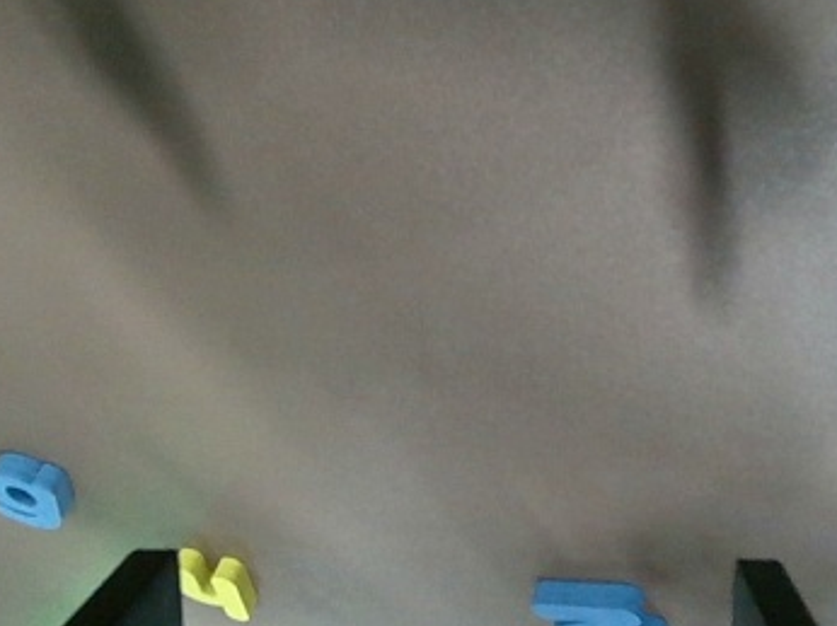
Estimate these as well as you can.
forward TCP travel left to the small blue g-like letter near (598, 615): 9.6 centimeters
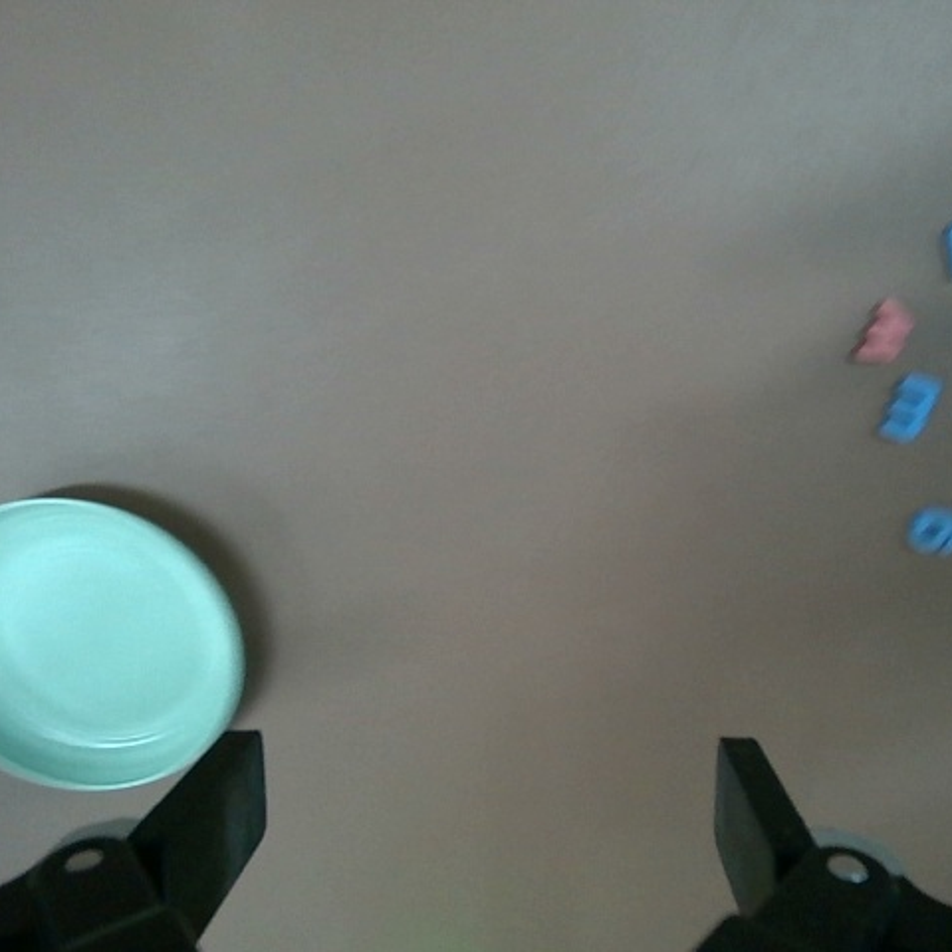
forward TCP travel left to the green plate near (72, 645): 32.1 centimeters
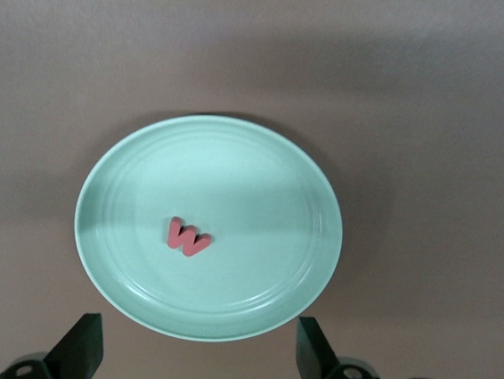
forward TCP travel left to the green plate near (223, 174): 9.9 centimeters
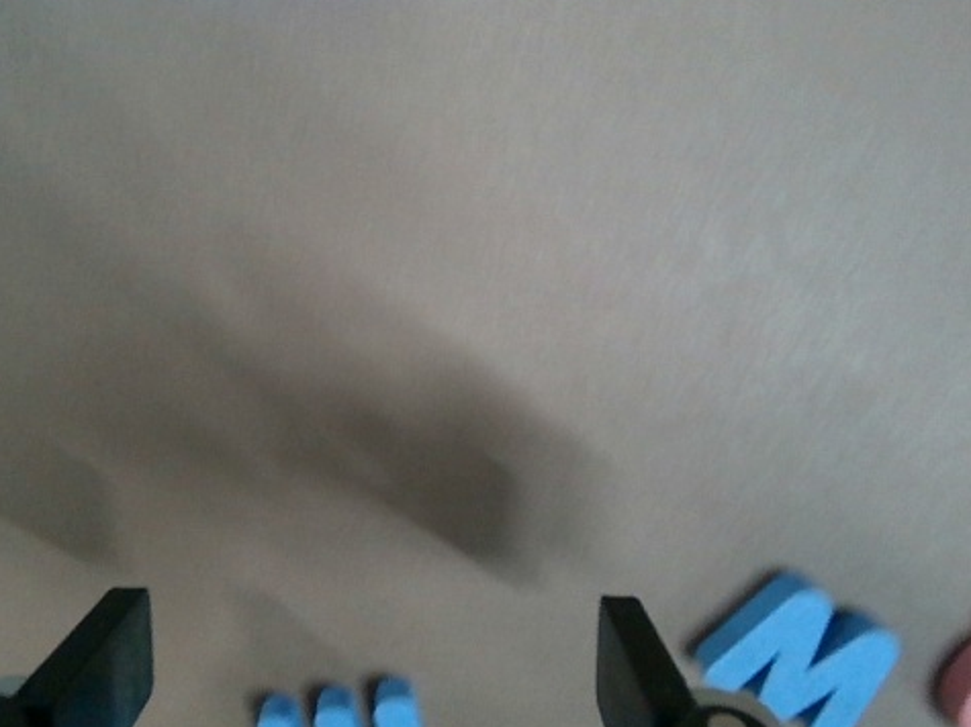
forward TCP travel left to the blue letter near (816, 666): 0.9 centimeters
